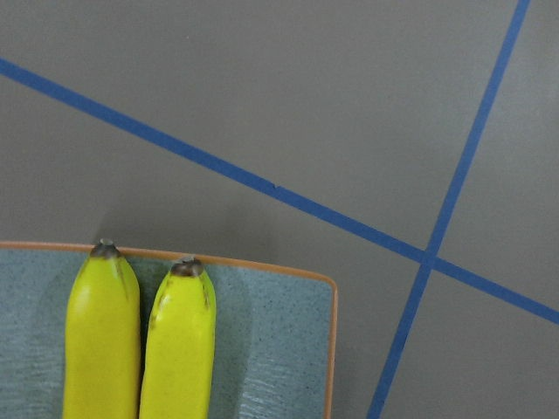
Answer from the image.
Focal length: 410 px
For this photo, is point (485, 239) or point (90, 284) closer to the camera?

Point (90, 284)

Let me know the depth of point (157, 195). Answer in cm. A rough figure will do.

29 cm

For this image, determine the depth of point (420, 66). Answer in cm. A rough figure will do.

33 cm

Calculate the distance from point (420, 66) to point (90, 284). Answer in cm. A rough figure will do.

29 cm

